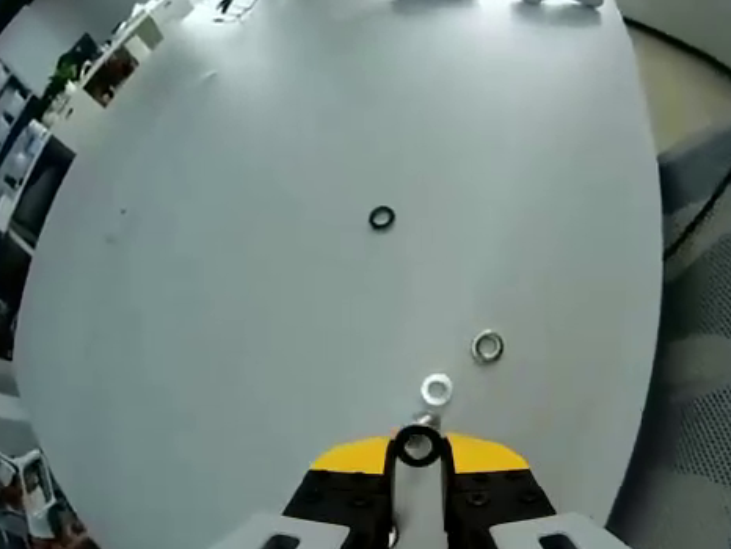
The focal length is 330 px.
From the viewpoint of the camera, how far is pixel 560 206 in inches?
7.93

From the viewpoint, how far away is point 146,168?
0.388 m

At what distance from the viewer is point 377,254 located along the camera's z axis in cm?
23.0

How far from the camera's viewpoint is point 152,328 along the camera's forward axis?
28.2 cm

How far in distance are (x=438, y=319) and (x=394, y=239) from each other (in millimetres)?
64

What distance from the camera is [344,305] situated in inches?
8.88

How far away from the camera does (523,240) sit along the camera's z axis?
0.664 ft

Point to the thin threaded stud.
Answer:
[427,419]

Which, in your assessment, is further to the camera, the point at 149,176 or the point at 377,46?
the point at 149,176

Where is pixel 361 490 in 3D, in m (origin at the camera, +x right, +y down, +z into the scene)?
(-0.003, 0.054, 0.071)

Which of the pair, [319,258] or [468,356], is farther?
[319,258]

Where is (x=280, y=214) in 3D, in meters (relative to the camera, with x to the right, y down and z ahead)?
(-0.072, -0.050, 0.269)

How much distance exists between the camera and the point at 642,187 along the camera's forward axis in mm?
185

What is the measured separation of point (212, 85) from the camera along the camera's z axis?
40.8 centimetres

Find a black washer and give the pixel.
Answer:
(416, 449)

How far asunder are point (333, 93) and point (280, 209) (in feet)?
0.460

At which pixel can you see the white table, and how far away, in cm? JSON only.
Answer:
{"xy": [283, 300], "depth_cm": 24.2}

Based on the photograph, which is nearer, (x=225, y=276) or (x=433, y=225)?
(x=433, y=225)

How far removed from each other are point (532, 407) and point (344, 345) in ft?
0.415

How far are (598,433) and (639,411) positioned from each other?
3.3 centimetres
